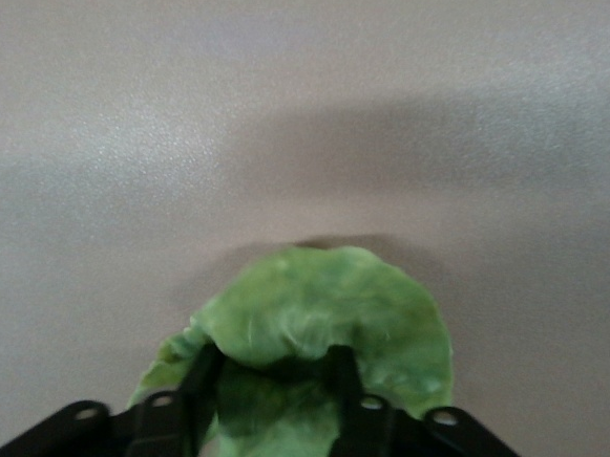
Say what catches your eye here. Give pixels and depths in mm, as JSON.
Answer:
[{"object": "green lettuce", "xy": [320, 321], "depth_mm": 131}]

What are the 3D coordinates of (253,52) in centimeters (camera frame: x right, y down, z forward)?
(-1.7, -5.9, 13.6)

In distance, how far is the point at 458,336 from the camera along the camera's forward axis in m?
0.15

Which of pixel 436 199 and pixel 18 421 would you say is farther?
pixel 18 421

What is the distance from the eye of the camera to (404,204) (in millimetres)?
144

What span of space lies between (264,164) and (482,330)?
10.1 centimetres

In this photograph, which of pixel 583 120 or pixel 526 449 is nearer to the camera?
pixel 583 120

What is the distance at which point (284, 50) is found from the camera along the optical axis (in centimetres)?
13.5

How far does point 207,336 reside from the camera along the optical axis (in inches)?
5.46

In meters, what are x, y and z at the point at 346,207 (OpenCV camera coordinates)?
(0.015, -0.008, 0.145)

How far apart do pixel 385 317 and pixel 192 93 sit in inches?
3.91

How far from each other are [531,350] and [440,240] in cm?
5.6

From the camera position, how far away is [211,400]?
14.2cm

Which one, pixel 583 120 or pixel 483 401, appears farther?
pixel 483 401

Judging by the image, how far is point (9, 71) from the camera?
13.9cm

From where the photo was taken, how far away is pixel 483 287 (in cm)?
14.9

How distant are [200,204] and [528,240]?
0.12 metres

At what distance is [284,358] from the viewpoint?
5.30 inches
